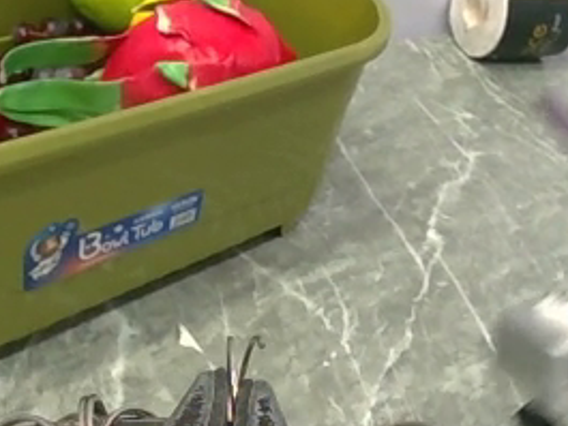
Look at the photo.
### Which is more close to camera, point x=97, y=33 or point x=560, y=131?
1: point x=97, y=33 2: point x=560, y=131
1

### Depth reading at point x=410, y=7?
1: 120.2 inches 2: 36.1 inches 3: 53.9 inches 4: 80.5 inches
2

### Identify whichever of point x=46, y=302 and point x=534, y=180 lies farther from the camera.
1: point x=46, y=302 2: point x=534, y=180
2

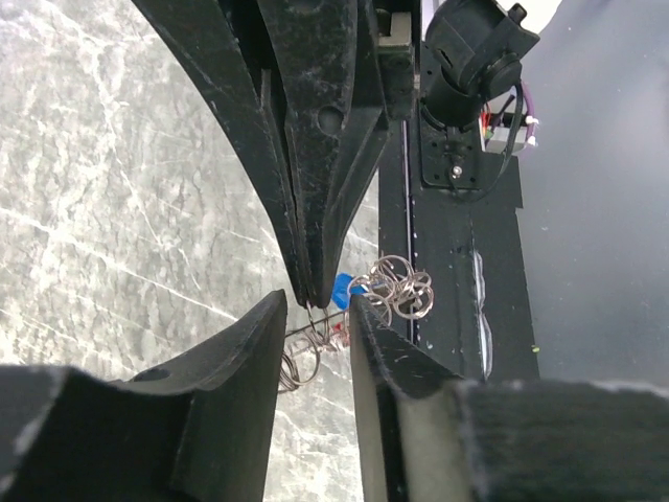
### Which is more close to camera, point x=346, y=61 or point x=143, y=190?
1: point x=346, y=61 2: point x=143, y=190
1

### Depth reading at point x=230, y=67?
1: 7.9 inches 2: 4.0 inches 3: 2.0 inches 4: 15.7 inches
2

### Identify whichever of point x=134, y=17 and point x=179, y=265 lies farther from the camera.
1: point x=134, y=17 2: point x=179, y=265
1

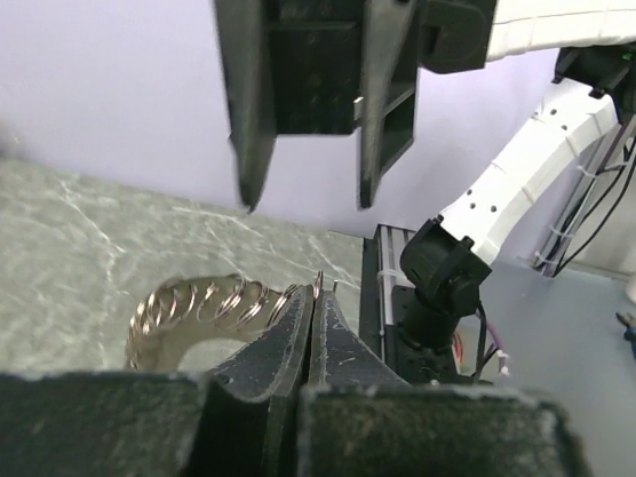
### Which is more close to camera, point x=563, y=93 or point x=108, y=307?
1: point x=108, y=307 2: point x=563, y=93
2

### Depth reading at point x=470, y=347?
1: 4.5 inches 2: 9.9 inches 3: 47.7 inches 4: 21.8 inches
4

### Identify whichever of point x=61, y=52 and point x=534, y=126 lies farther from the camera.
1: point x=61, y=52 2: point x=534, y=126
1

